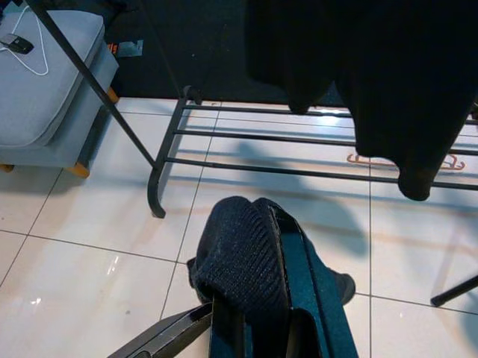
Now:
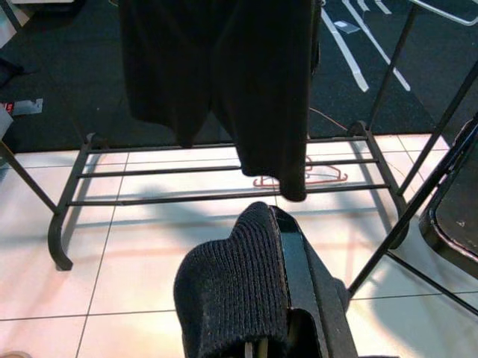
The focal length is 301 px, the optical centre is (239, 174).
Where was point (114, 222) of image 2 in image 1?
[203, 179]
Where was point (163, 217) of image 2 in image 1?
[252, 181]
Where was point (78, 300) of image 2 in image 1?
[169, 246]
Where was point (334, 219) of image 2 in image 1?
[436, 214]
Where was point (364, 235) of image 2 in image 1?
[472, 240]
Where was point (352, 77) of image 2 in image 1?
out of view
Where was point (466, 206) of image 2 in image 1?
out of view
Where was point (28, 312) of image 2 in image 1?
[129, 247]
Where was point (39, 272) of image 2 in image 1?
[138, 215]
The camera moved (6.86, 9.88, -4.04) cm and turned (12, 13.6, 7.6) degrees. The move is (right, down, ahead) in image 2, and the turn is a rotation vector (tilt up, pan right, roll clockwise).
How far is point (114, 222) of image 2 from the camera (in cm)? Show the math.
Match in image 1: (203, 179)
Lens distortion: small
Corrected for the turn = (203, 179) rotated by (-12, -13.6, -7.6) degrees = (130, 256)
Disparity in y = 256 - 222 = 34 px
Pixels from centre = 256 - 174 = 82 px
Depth = (focal length × move down - pixels from centre × move ahead) / disparity = (301 × 9.88 - 82 × (-4.04)) / 34 = (2973.88 - (-331.28)) / 34 = 3305.16 / 34 = 97.2 cm
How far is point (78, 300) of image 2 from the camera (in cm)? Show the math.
Match in image 1: (169, 246)
Lens distortion: small
Corrected for the turn = (169, 246) rotated by (-12, -13.6, -7.6) degrees = (95, 344)
Disparity in y = 344 - 300 = 44 px
Pixels from centre = 344 - 174 = 170 px
Depth = (focal length × move down - pixels from centre × move ahead) / disparity = (301 × 9.88 - 170 × (-4.04)) / 44 = (2973.88 - (-686.8)) / 44 = 3660.68 / 44 = 83.2 cm
